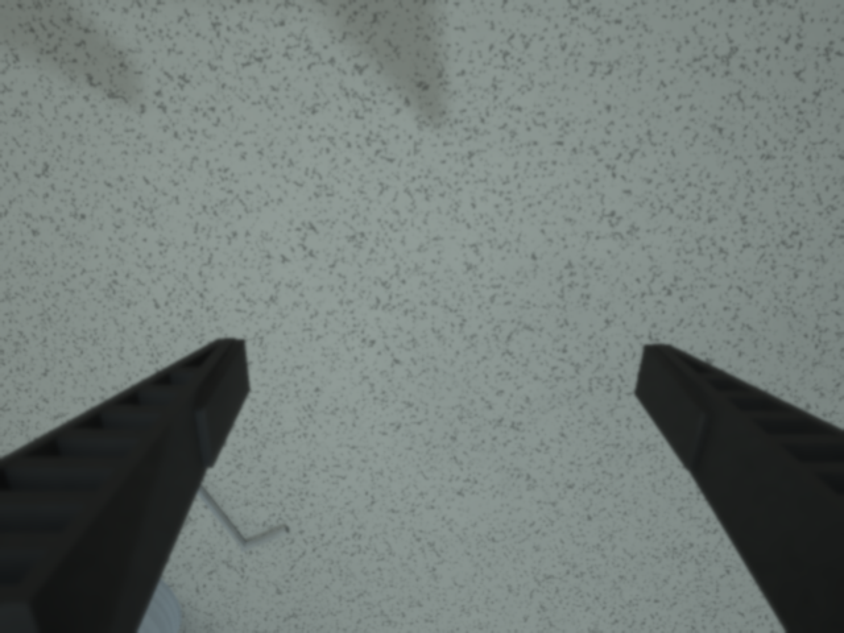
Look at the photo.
**If the hand keeps moving straight where it points, how far until the fingertips are level with the hex key?**
Looking down the gripper's axis, the fingertips are behind the hex key by 10.8 cm.

**If the hand keeps moving straight where it points, how far until the fingertips are level with the spot at (685,278)?**
Looking down the gripper's axis, the fingertips are behind the spot at (685,278) by 10.0 cm.

**If the hand keeps moving straight where it points, how far until the fingertips are level with the spot at (604,29)?**
Looking down the gripper's axis, the fingertips are behind the spot at (604,29) by 10.6 cm.

**If the hand keeps moving straight where it points, how far until the fingertips are level with the spot at (820,373)?**
Looking down the gripper's axis, the fingertips are behind the spot at (820,373) by 9.3 cm.

